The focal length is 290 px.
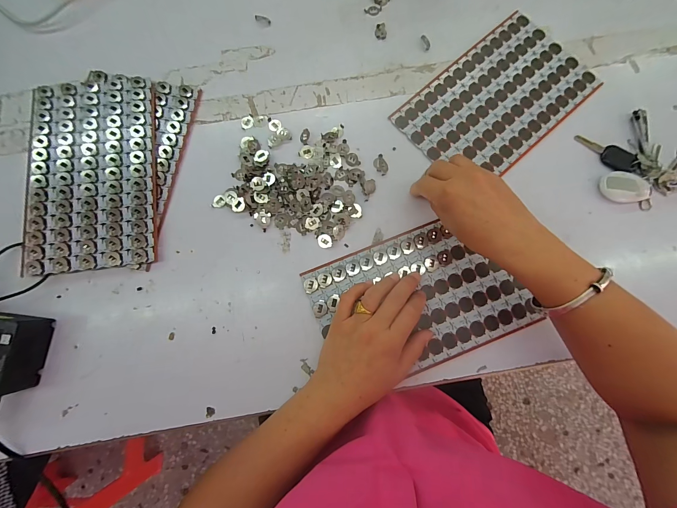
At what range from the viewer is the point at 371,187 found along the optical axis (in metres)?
0.37

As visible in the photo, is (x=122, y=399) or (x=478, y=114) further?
(x=478, y=114)

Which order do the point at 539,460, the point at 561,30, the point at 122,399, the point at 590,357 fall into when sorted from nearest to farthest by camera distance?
1. the point at 590,357
2. the point at 122,399
3. the point at 561,30
4. the point at 539,460

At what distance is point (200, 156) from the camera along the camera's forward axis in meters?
0.38

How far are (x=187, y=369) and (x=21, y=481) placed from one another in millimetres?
554

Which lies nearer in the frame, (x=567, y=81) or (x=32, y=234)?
(x=32, y=234)

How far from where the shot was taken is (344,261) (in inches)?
13.99

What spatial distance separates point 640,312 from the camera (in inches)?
9.58

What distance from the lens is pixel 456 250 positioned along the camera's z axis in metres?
0.36

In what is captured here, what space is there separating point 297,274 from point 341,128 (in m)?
0.20

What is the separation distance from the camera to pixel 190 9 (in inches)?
16.15

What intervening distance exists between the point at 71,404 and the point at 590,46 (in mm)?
808

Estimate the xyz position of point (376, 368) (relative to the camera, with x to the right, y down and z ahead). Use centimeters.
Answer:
(3.9, 11.6, 29.6)

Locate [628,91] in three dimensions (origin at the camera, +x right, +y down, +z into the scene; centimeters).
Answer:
(39.3, -22.0, 39.6)

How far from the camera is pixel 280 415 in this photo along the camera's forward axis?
30.2 cm

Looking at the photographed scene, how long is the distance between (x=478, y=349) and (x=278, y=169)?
32.8cm

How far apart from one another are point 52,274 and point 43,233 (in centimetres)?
5.1

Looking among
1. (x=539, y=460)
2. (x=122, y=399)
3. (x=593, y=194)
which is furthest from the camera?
(x=539, y=460)

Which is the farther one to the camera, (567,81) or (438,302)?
(567,81)

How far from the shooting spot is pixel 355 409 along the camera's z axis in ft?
0.95

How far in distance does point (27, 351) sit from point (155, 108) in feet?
1.05

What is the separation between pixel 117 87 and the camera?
0.38 meters

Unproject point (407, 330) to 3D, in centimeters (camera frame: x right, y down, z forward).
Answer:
(7.2, 7.9, 30.3)
